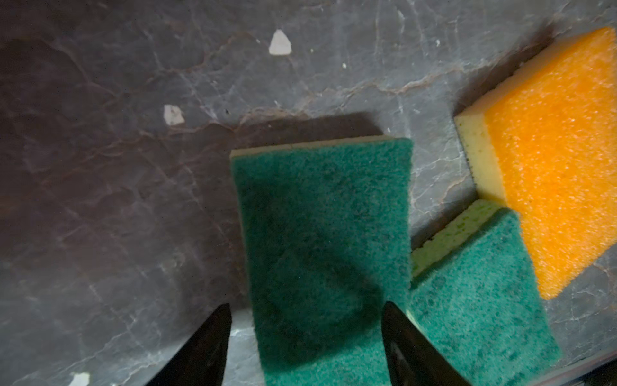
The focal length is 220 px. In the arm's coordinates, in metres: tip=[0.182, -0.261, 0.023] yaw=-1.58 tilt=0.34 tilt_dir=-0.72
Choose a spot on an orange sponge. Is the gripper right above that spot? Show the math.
Orange sponge: pixel (538, 130)
Where the gripper would land: (304, 317)
Offset right in the picture ≈ 0.106 m
Offset up in the picture ≈ 0.075 m
Picture right, in the arm's axes = (cos(yaw), sin(yaw)) = (cos(-1.58), sin(-1.58)) = (-0.009, -1.000)
Picture up, in the arm's axes = (-sin(yaw), cos(yaw)) = (1.000, -0.009)
Move = offset right × picture right + offset up × picture up = 0.106 × (-0.009, -1.000) + 0.075 × (1.000, -0.009) = (0.074, -0.107) m
Target = tip + move = (0.182, -0.261) + (0.074, -0.107) = (0.256, -0.368) m
Distance to move = √(0.074² + (-0.107)²) = 0.130 m
Lined up (within 0.02 m)? 0.130 ≥ 0.02, so no
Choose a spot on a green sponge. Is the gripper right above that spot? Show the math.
Green sponge: pixel (322, 195)
Where the gripper would land: (304, 317)
Offset right in the picture ≈ 0.007 m
Offset up in the picture ≈ 0.051 m
Picture right, in the arm's axes = (cos(yaw), sin(yaw)) = (cos(-1.58), sin(-1.58)) = (-0.009, -1.000)
Picture up, in the arm's axes = (-sin(yaw), cos(yaw)) = (1.000, -0.009)
Move = offset right × picture right + offset up × picture up = 0.007 × (-0.009, -1.000) + 0.051 × (1.000, -0.009) = (0.051, -0.007) m
Target = tip + move = (0.182, -0.261) + (0.051, -0.007) = (0.233, -0.268) m
Distance to move = √(0.051² + (-0.007)²) = 0.051 m
Lined up (within 0.02 m)? 0.051 ≥ 0.02, so no
